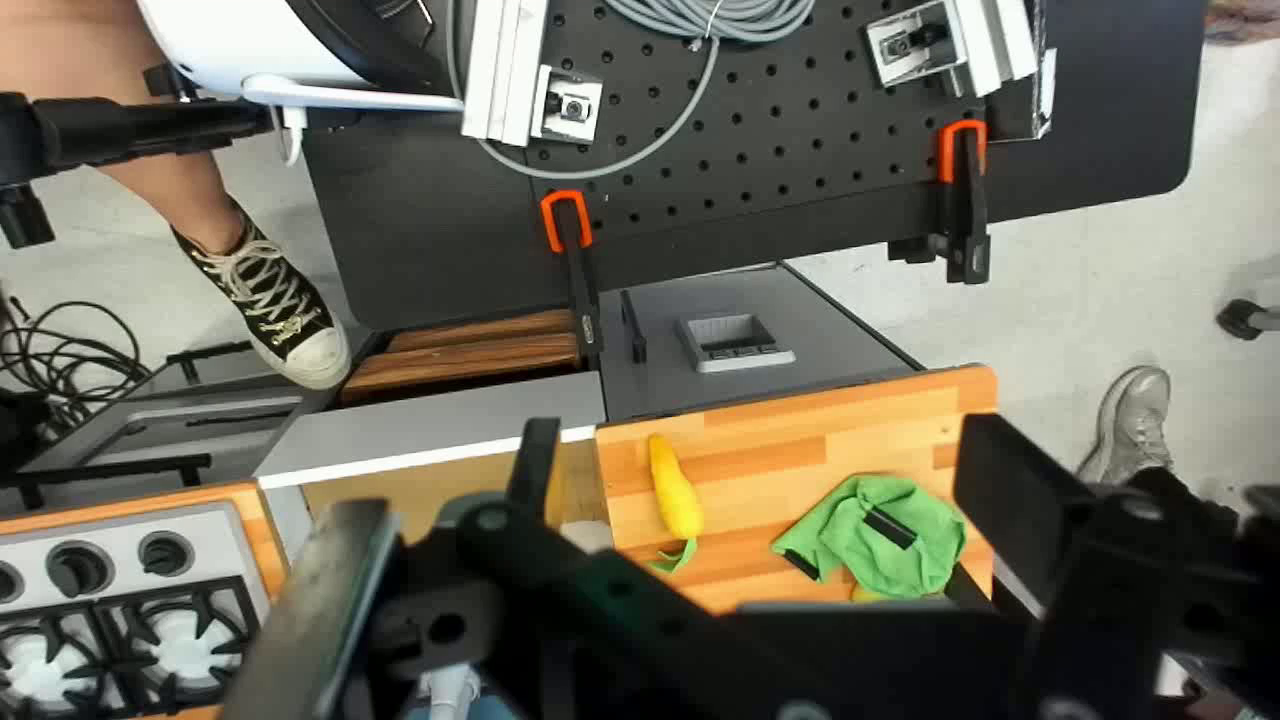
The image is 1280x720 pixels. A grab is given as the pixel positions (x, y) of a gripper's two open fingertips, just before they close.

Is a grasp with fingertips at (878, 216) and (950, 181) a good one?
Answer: No

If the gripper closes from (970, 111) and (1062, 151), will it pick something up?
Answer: No

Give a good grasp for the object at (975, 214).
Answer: [[927, 212], [988, 198]]

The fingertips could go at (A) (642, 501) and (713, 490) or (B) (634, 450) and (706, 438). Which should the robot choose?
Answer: A

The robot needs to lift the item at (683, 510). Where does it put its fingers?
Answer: [[650, 507], [706, 492]]

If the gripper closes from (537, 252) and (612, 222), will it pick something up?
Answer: Yes

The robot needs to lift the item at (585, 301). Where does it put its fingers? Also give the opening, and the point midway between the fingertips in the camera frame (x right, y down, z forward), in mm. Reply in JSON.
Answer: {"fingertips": [[553, 260], [605, 246]], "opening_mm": 44, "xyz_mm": [-50, -88, 605]}

